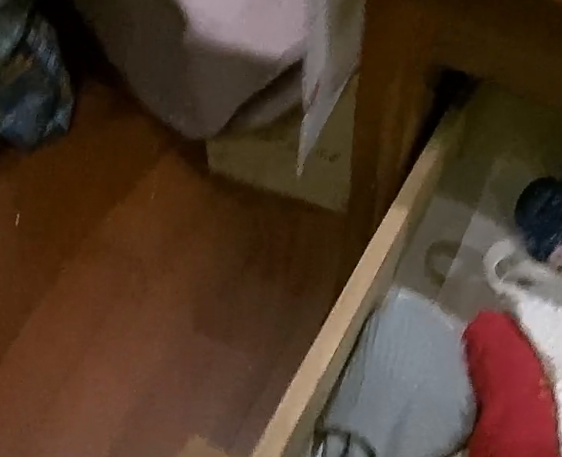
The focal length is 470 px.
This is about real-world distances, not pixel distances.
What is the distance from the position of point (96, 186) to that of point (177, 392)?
0.387m

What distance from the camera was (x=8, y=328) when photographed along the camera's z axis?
1.957 ft

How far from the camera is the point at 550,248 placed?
27.0 cm

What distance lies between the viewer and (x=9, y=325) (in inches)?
23.60

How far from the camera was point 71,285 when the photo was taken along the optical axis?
2.063 ft

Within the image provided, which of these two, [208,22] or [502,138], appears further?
[208,22]

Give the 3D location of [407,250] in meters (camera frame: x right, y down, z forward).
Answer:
(0.083, 0.013, 0.305)

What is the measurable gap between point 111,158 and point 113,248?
19.6 centimetres

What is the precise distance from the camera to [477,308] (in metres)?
0.279

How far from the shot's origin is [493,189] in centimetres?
33.5

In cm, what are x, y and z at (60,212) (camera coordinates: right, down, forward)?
(-35.9, -4.2, 71.5)

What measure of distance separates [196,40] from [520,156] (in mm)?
392

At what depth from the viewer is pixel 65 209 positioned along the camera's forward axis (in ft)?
2.357

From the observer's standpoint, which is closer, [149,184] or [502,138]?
[502,138]

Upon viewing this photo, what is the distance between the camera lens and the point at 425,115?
276 millimetres

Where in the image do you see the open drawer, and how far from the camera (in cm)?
[352, 290], 21.6 cm

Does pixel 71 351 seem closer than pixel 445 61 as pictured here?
No

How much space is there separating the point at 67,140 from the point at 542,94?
32.79 inches
